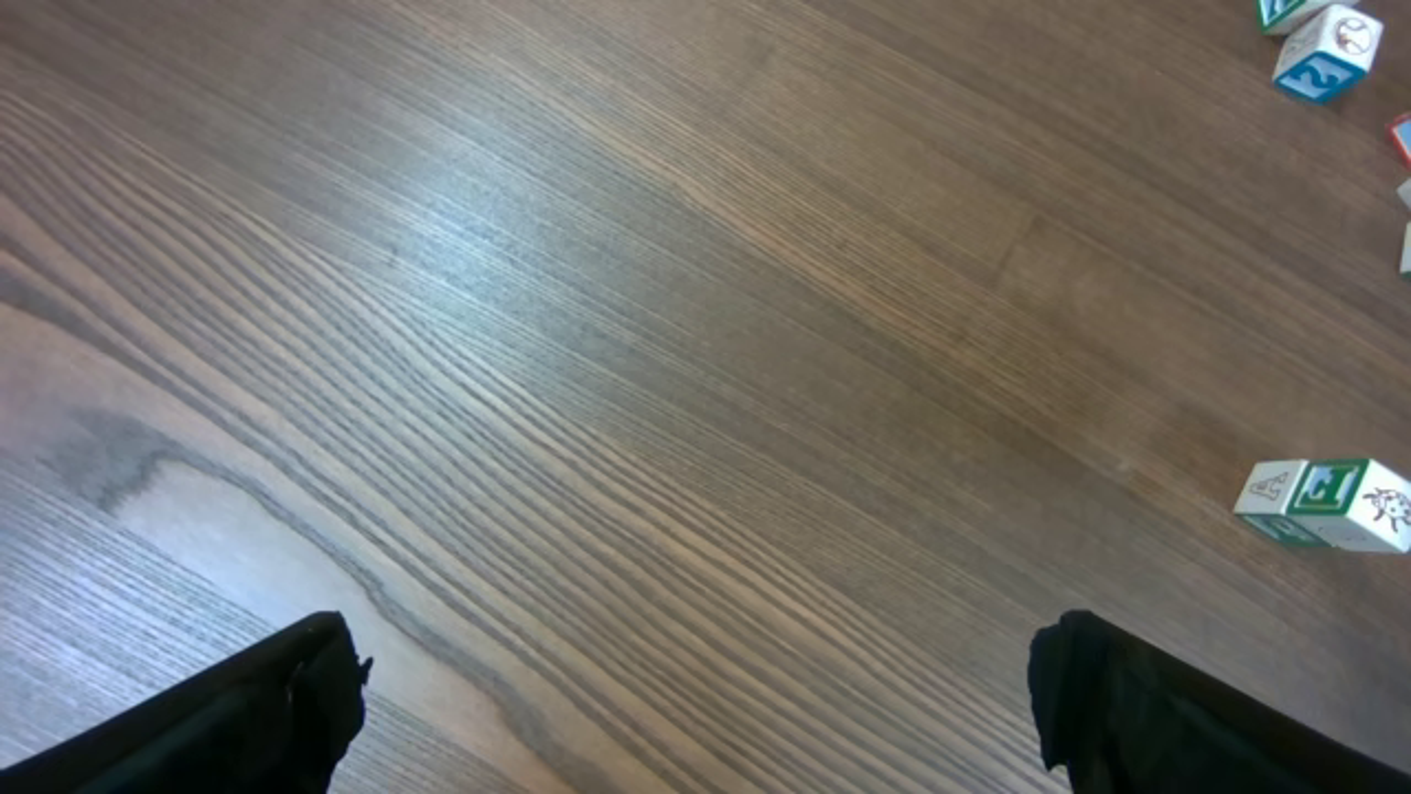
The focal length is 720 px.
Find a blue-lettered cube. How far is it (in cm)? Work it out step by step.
Location: (1330, 47)
Endpoints: (1291, 36), (1366, 73)
Span in the image = √((1366 - 1291)² + (73 - 36)²) = 84 px
True span ≈ 4.2 cm
Depth = focal length × true span / span in the image = 720 × 4.2 / 84 = 36.0 cm
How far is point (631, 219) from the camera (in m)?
0.36
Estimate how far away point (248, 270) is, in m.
0.34
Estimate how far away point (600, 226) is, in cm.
35.7
